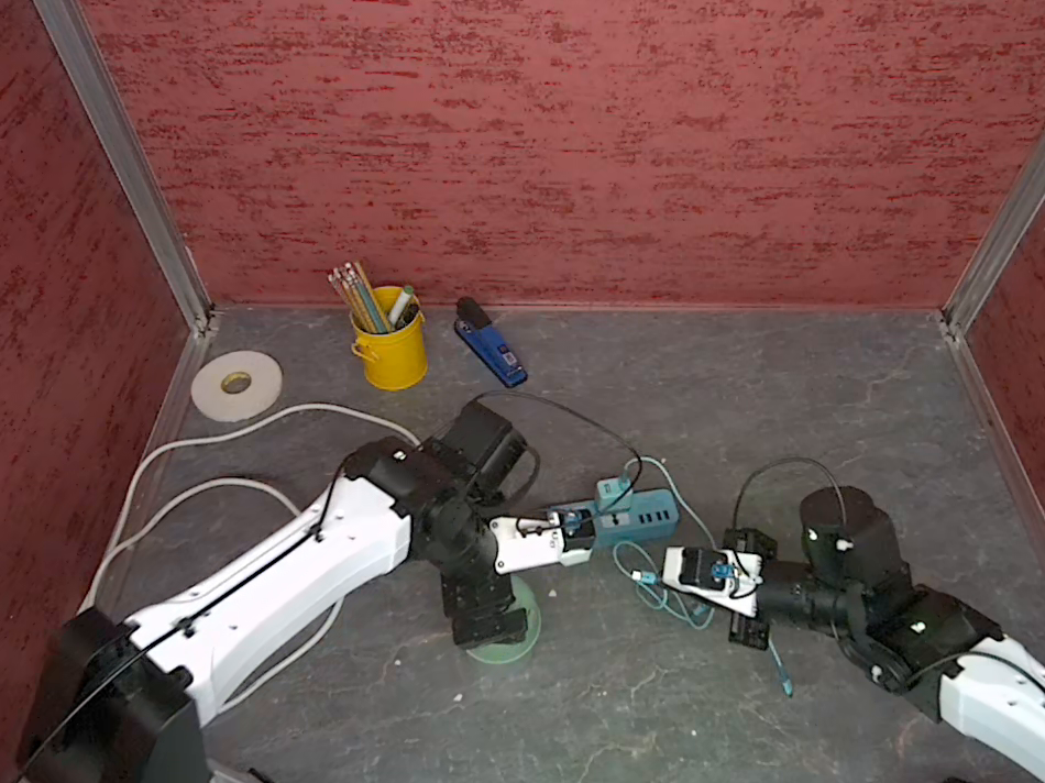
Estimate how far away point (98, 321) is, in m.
1.006
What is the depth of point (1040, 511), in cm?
107.5
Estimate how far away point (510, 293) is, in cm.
124.0
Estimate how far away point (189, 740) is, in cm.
42.8
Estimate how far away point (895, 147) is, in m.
1.040
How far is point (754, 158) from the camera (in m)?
1.047
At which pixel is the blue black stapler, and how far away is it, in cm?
(471, 322), 117.6 cm
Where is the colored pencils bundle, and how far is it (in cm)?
(349, 278), 102.3 cm
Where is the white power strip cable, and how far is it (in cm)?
(118, 551), 99.5 cm
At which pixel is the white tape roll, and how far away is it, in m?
(229, 385), 1.131 m
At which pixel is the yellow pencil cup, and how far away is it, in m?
(394, 357), 1.077 m
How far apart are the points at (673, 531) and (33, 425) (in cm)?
74.0
